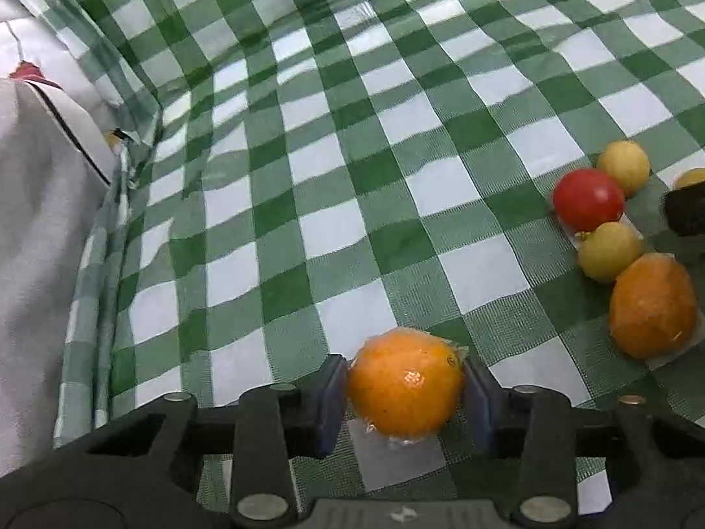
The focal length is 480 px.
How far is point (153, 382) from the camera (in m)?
0.227
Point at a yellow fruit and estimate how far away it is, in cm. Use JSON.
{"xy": [612, 246], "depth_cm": 19.0}
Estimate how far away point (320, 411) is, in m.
0.106
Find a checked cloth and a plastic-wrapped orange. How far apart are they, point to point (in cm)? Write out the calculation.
Checked cloth: pixel (353, 41), depth ≈ 36.9 cm
Plastic-wrapped orange: pixel (407, 374), depth ≈ 14.7 cm
Gap across the image ≈ 21.5 cm
Depth gap = 36.9 - 14.7 = 22.2 cm
Straight-line distance = sqrt(gap across the image^2 + depth gap^2) = sqrt(21.5^2 + 22.2^2) = 30.9 cm
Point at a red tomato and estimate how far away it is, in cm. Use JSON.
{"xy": [587, 196], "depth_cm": 20.8}
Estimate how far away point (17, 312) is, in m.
0.196
